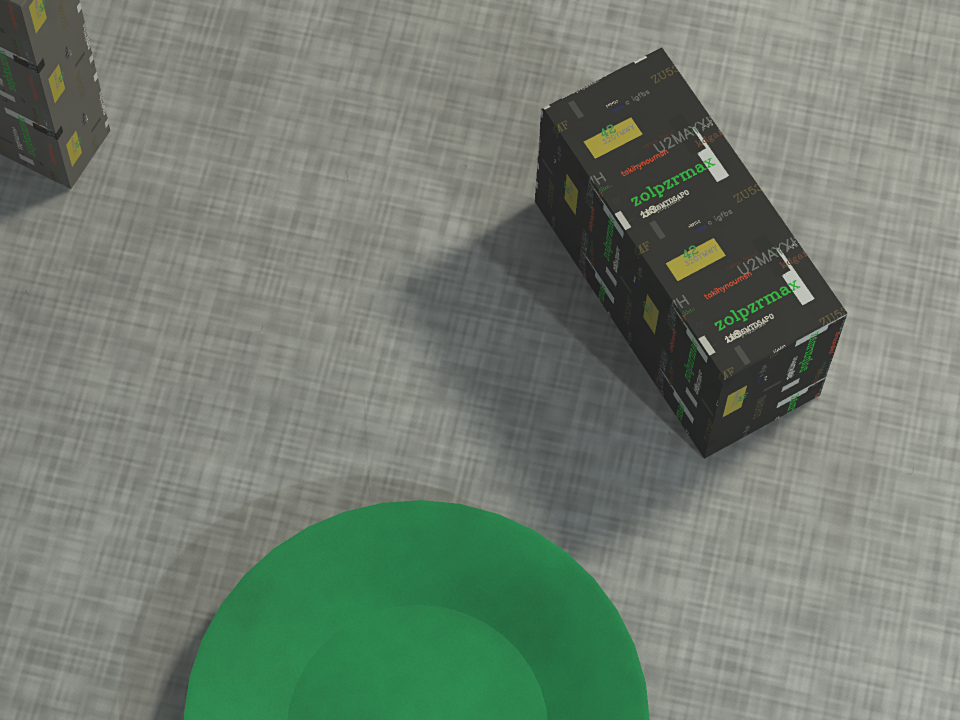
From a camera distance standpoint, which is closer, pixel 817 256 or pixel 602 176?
pixel 602 176

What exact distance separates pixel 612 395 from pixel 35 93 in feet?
0.994

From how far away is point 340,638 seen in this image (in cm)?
121.0

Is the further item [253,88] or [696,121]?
[253,88]

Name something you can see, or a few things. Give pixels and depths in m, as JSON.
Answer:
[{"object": "box", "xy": [685, 252], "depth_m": 1.189}]

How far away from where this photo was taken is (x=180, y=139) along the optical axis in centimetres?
131.6

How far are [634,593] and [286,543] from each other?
0.161 m

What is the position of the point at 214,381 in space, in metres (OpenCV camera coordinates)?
(-0.126, 0.010, 1.265)

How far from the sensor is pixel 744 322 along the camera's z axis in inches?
46.30

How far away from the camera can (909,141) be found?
132.1 centimetres

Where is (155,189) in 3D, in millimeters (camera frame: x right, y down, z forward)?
(-159, -83, 1305)

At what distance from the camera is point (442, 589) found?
1.217m

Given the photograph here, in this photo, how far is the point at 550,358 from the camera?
4.172 ft

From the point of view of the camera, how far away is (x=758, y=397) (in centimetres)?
121.5

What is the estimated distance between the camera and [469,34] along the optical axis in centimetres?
134.2

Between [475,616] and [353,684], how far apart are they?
0.209 feet

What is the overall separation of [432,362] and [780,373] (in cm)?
17.2
